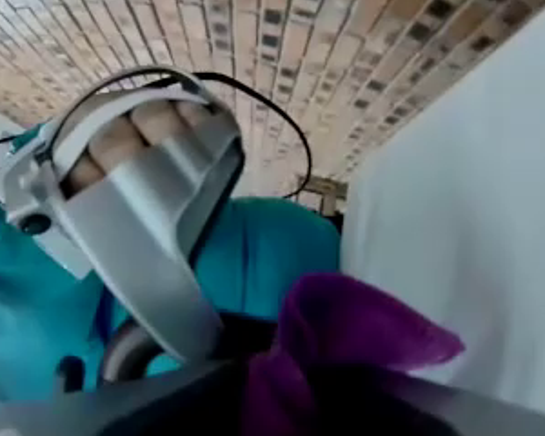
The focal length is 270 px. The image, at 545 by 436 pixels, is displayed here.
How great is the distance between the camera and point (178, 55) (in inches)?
27.17

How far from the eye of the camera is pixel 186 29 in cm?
58.8

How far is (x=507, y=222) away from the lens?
128 mm

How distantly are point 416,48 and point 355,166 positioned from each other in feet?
2.430

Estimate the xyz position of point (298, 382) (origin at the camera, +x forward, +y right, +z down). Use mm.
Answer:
(92, 9, 61)

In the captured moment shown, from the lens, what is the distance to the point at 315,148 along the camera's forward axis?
114.2 cm

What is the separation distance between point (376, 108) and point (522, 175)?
0.742m

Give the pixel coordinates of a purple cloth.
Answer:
(349, 331)

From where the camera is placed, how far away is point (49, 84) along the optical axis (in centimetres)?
88.1

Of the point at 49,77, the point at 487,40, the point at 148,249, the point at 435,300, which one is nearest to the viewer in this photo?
the point at 148,249

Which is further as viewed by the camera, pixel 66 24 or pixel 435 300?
pixel 66 24

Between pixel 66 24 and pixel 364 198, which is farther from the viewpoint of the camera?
pixel 66 24

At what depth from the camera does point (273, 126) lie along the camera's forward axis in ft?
3.347

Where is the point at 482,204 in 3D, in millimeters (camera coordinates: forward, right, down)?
(151, 136, -10)

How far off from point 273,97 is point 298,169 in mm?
587

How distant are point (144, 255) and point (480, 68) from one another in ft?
0.805

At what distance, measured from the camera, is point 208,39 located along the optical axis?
614mm

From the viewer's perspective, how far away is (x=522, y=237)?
4.59 inches
